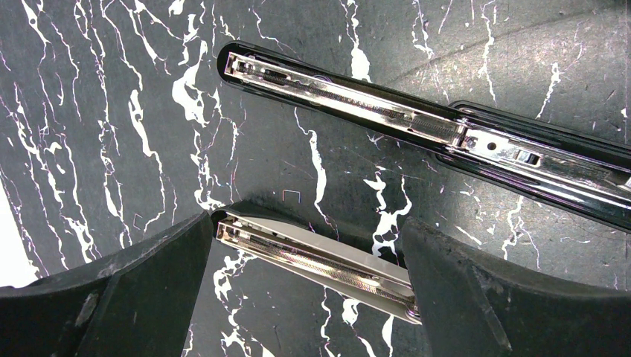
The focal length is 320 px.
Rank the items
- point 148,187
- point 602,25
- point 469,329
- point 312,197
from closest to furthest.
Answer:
point 469,329 < point 602,25 < point 312,197 < point 148,187

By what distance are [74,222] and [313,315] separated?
0.814 ft

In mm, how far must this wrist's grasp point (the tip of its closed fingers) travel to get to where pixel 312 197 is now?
70

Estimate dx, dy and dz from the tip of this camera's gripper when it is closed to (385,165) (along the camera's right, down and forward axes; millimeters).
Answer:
(49, -28, 49)

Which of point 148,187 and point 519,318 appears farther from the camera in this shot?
point 148,187

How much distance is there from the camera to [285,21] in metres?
0.199

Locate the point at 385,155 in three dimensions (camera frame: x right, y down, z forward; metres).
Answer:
(0.046, -0.016, 0.197)

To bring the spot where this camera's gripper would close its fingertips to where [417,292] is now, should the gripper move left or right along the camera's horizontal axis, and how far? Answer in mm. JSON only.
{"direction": "right", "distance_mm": 45}

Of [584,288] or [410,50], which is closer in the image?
[584,288]

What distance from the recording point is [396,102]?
0.553ft

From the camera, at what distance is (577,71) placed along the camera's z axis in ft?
0.515

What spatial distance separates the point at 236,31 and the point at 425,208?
0.545 feet

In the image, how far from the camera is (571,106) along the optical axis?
0.528 ft

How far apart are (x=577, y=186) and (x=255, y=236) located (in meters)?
0.175

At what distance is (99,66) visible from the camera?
256mm

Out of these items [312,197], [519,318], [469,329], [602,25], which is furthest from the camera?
[312,197]

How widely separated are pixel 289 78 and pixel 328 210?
88 mm

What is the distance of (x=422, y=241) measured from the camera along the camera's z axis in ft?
0.397

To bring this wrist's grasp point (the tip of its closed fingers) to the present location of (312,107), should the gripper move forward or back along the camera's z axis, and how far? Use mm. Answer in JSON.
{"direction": "forward", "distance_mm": 38}

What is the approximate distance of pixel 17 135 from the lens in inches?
12.08

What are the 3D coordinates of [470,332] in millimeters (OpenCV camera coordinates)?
(43, 40, 85)

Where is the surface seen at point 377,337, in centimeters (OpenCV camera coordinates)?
(4.8, 11.0, 22.5)

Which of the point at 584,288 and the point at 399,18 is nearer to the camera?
the point at 584,288

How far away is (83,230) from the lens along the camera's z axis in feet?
0.999

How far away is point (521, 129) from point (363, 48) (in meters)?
0.095

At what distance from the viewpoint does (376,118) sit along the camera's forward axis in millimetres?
172

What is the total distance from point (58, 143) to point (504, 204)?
0.361m
